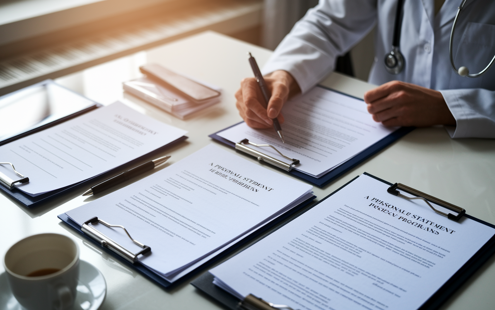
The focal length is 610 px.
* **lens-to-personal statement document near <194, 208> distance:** 78.4cm
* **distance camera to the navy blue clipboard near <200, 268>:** 71.0cm
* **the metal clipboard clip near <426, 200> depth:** 79.8cm
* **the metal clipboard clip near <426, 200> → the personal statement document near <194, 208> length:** 30.1cm
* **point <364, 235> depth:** 74.5cm
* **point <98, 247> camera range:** 73.7cm
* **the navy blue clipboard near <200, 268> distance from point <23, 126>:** 41.4cm
